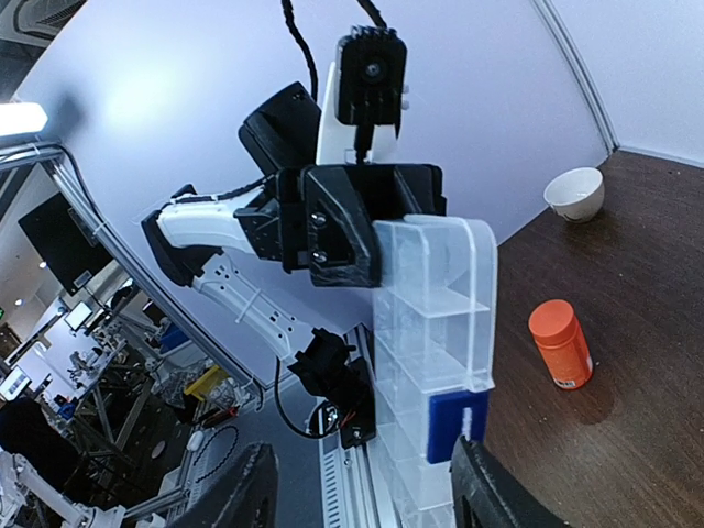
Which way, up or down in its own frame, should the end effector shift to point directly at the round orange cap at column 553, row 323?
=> down
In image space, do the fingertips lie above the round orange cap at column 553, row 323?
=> no
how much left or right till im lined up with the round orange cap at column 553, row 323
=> 0.200 metres right
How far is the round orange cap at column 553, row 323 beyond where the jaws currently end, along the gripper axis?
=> 0.228 metres
